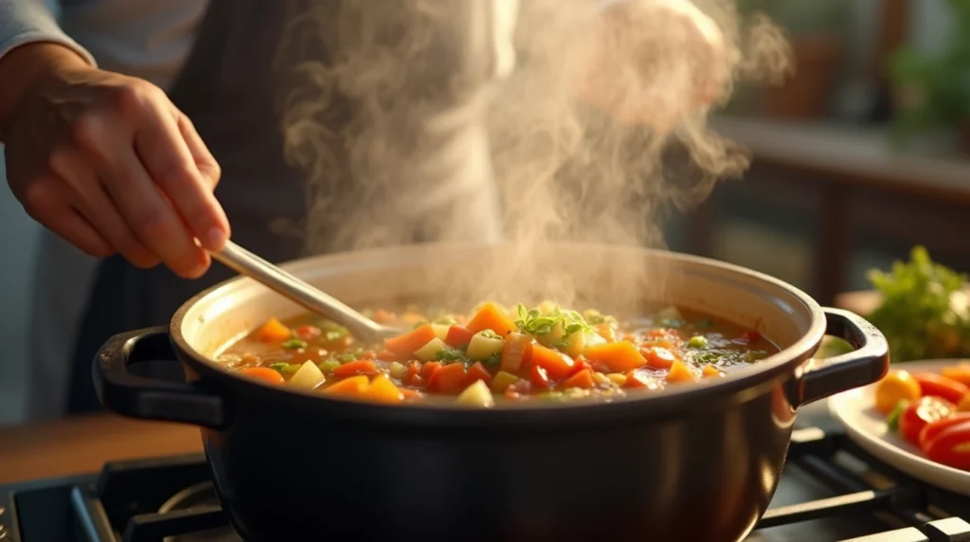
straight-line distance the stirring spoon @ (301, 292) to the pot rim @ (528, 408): 23.5 cm
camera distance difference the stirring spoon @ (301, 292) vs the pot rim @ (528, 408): 20.1 cm
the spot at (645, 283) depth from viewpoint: 86.5 cm
